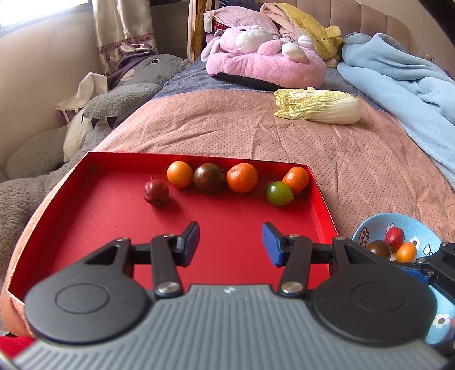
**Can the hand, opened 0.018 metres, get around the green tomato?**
Nope

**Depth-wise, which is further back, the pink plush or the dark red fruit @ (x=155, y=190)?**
The pink plush

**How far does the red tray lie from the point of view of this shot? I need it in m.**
About 0.24 metres

